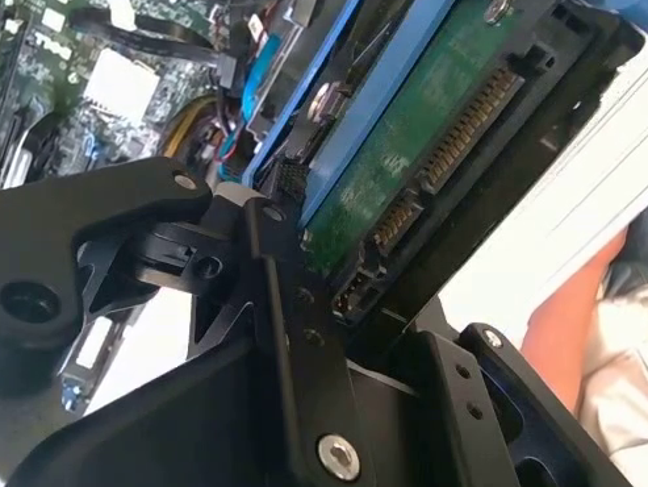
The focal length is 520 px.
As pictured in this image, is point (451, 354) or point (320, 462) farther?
point (451, 354)

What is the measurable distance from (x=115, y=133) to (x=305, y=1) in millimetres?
270

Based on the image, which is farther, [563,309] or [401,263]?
[563,309]

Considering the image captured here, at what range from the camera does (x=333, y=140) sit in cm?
13.6

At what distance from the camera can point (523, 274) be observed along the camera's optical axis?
0.521 metres

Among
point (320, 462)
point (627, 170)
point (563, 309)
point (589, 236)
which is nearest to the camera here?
point (320, 462)

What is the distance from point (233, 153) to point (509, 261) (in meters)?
0.312

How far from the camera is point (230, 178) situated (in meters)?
0.338

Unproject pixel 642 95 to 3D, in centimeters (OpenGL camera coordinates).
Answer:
(25.7, 12.0, -42.4)

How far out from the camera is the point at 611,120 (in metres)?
0.435

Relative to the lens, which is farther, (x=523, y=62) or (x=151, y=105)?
(x=151, y=105)

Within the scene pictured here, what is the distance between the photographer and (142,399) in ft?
0.218

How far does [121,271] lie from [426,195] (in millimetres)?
60

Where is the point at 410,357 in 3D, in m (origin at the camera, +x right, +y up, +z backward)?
(0.017, -0.023, -0.106)

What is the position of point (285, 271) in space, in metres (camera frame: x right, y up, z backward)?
(-0.007, -0.005, -0.095)

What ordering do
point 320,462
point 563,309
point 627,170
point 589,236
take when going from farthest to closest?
1. point 563,309
2. point 589,236
3. point 627,170
4. point 320,462

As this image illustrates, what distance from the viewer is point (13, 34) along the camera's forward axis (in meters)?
0.347

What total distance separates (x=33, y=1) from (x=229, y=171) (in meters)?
0.186

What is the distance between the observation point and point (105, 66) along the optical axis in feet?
1.207

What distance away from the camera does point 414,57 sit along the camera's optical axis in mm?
111

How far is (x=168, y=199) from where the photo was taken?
9.8cm

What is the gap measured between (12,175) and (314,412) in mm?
354

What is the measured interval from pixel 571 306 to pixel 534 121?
622 millimetres
